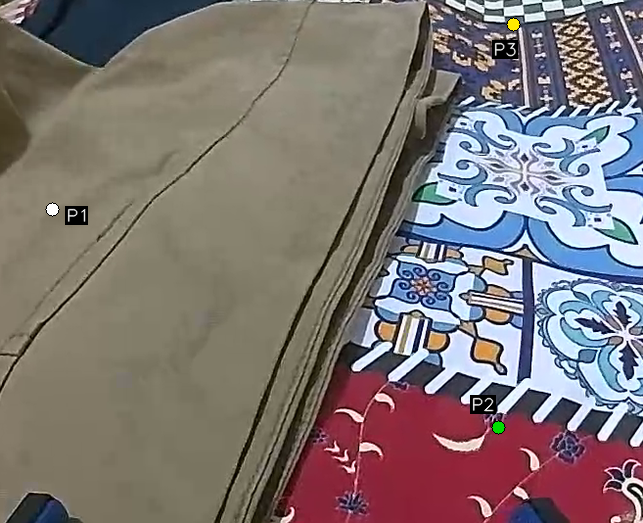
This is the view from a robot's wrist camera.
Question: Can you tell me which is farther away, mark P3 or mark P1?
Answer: mark P3

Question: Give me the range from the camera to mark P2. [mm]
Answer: 148 mm

